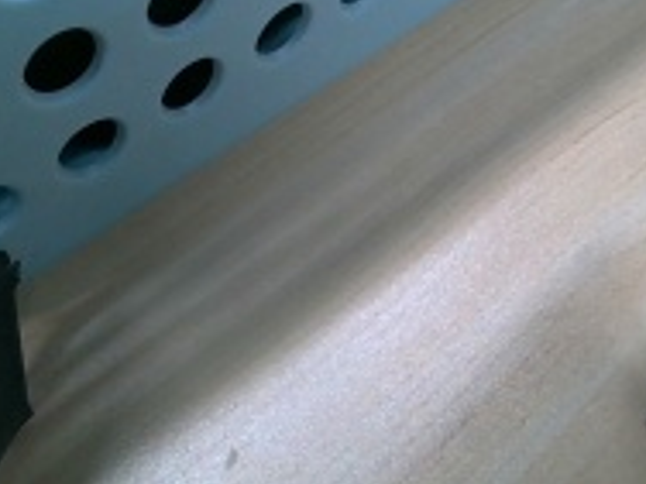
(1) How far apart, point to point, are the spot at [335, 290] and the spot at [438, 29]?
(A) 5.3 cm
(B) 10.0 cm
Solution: (A)
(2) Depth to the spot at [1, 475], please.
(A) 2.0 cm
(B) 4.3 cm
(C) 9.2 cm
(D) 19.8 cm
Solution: (C)
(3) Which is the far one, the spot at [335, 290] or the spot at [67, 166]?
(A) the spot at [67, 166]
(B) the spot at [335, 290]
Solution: (B)
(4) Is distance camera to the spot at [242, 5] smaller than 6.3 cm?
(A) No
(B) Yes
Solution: (A)
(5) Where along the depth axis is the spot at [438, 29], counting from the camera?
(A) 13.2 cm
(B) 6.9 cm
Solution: (A)
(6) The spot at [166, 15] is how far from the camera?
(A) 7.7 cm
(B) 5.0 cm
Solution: (A)
